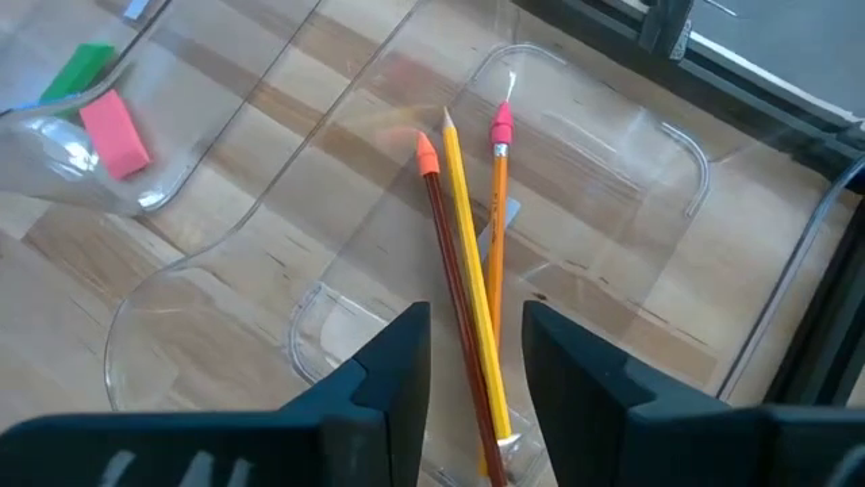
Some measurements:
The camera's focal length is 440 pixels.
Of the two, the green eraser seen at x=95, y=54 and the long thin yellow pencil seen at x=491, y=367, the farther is the green eraser.
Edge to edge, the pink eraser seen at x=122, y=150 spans 2 cm.
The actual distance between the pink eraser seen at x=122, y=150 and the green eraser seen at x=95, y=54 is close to 6 cm.
